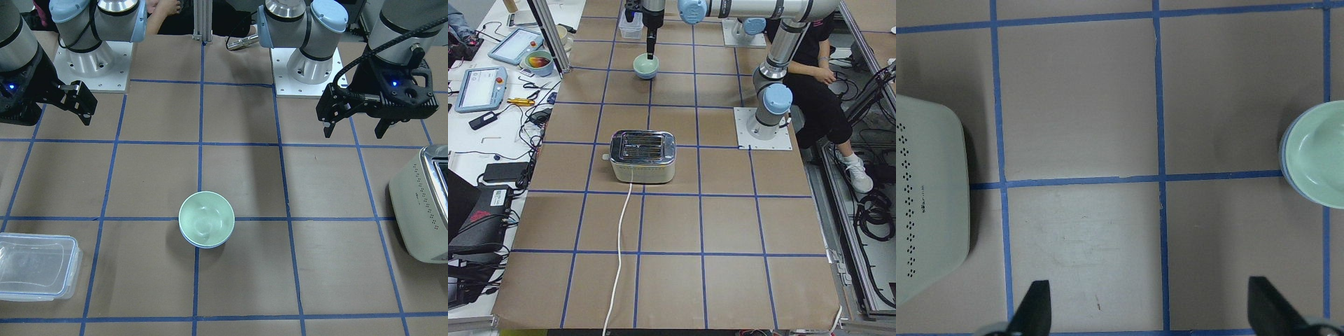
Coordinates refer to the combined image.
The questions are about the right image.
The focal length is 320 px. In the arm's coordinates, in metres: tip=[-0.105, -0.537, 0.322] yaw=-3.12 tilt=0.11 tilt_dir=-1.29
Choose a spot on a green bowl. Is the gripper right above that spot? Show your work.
Green bowl: pixel (1316, 153)
Spot straight below the gripper: (1138, 205)
Offset right in the picture ≈ 0.255 m
Offset up in the picture ≈ 0.071 m
Picture right, in the arm's axes = (cos(yaw), sin(yaw)) = (cos(-3.12), sin(-3.12)) = (-1.000, -0.022)
Picture up, in the arm's axes = (-sin(yaw), cos(yaw)) = (0.022, -1.000)
Move = offset right × picture right + offset up × picture up = 0.255 × (-1.000, -0.022) + 0.071 × (0.022, -1.000) = (-0.253, -0.077) m
Target = tip + move = (-0.105, -0.537) + (-0.253, -0.077) = (-0.358, -0.614) m
Length of the move = √((-0.253)² + (-0.077)²) = 0.264 m
Lined up (within 0.02 m)? 0.264 ≥ 0.02, so no
